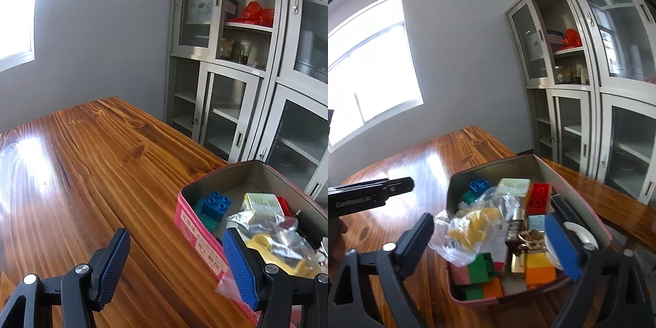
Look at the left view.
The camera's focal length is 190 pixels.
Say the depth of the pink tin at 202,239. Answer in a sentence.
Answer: That's 7.8 inches.
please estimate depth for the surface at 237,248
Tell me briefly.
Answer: Roughly 3.4 inches from the viewpoint.
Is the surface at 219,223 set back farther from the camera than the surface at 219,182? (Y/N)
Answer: N
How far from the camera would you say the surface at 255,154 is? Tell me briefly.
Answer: Approximately 40.6 inches.
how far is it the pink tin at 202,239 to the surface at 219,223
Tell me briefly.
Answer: 2.2 inches or so.
